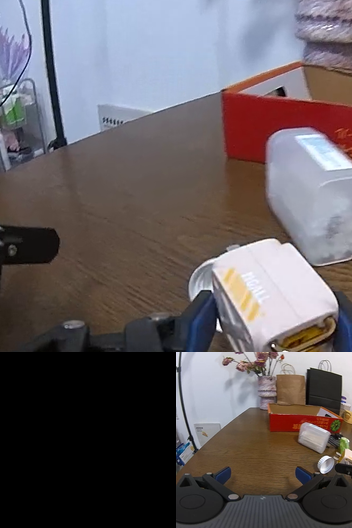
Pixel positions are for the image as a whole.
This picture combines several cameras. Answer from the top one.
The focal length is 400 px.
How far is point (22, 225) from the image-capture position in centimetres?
33.6

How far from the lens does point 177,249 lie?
27.7 centimetres

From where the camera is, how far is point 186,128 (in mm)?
530

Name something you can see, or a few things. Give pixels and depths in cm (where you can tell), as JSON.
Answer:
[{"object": "cream charger plug", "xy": [271, 302], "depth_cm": 11.3}, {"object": "clear plastic box", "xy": [317, 188]}]

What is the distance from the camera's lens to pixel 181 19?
40.76 inches

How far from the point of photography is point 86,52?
142.7 cm

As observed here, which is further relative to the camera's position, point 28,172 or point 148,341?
point 28,172

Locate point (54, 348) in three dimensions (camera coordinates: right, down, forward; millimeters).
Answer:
(-30, 38, 83)

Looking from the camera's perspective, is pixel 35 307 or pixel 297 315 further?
pixel 35 307

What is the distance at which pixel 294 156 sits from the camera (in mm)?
247

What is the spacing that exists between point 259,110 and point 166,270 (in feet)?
0.626

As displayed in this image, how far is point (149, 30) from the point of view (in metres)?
1.142

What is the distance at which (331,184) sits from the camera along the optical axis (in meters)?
0.210

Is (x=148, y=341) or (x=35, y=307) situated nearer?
(x=148, y=341)

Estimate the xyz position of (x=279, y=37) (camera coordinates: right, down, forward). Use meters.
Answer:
(0.221, -0.317, 0.837)

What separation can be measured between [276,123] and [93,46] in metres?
1.177

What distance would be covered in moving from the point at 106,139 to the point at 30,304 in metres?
0.314

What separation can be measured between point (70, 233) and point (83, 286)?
0.073m
